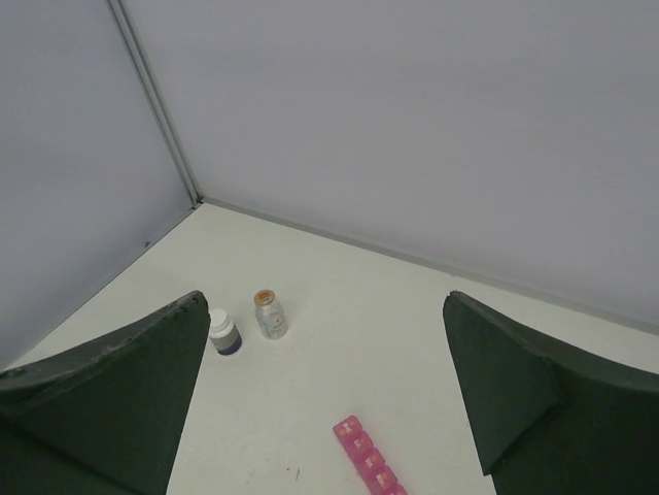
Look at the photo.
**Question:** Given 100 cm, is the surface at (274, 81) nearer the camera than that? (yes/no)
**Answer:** yes

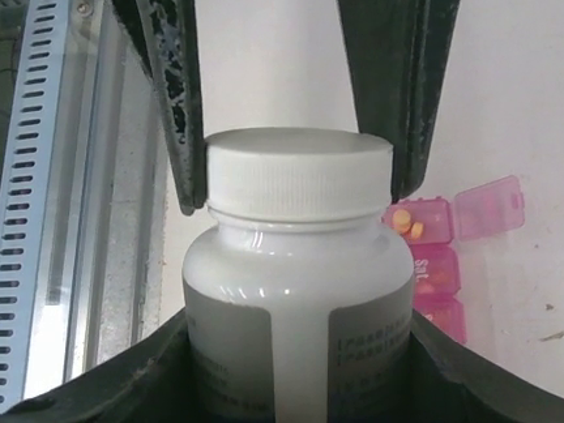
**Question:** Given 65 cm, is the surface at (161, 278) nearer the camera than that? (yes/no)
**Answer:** yes

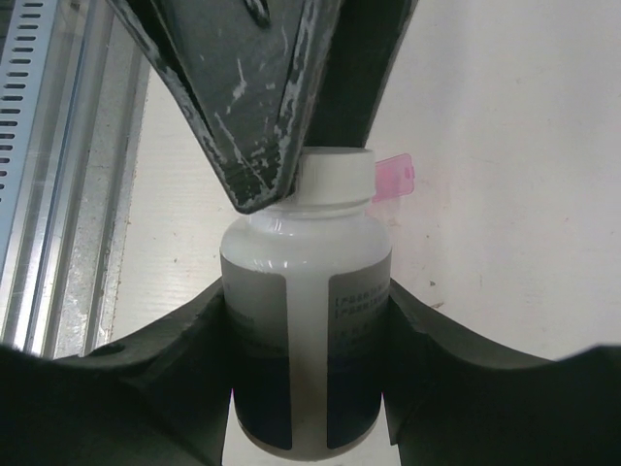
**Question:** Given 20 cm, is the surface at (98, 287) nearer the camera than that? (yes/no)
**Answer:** no

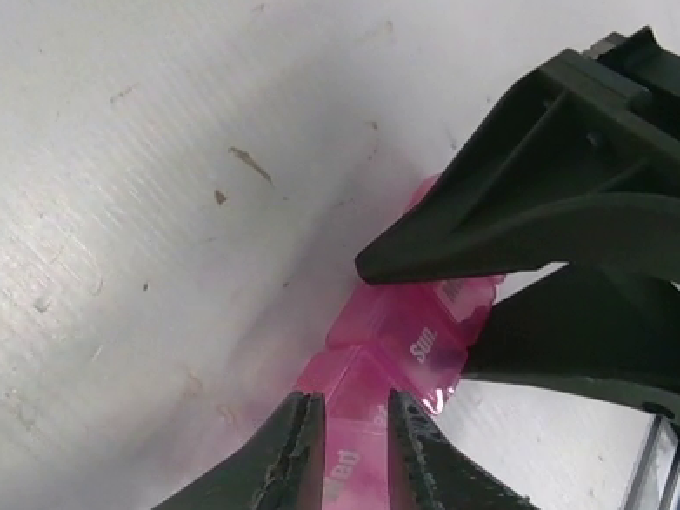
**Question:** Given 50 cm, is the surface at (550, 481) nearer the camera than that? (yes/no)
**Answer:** yes

